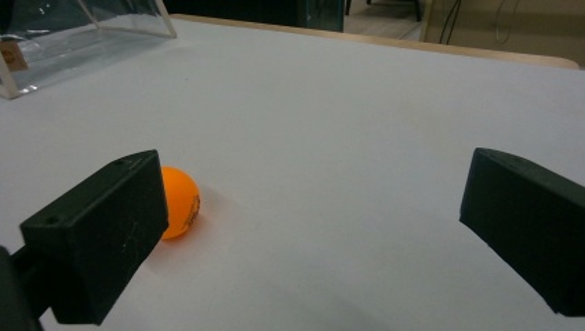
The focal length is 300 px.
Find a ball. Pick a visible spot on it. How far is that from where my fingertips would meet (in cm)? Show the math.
Where the fingertips would meet: at (315, 182), depth ≈ 11.2 cm
Ball: at (181, 203), depth ≈ 15.5 cm
Ahead = object depth − fingertip depth = 15.5 − 11.2 = 4.3 cm
Right of the fingertips ≈ -6.6 cm
Down from the fingertips ≈ 1.3 cm
Distance = √(ahead² + right² + down²) = √(4.3² + (-6.6)² + 1.3²) = 8.0 cm
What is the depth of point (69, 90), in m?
0.348
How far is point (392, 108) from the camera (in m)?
0.269
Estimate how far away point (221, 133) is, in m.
0.254
